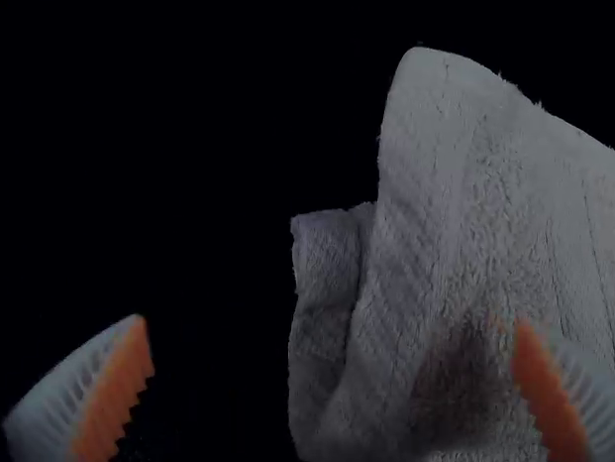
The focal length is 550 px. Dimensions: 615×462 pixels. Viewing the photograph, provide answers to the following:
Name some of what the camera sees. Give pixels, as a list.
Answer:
- towel (485, 220)

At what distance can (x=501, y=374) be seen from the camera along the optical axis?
14.1 centimetres

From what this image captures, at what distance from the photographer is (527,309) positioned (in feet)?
0.476

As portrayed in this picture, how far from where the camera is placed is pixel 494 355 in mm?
142

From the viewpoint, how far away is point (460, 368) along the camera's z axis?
5.58 inches

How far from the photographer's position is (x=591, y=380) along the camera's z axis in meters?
0.098

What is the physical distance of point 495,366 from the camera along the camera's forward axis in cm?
14.1

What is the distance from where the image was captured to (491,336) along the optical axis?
14.3cm
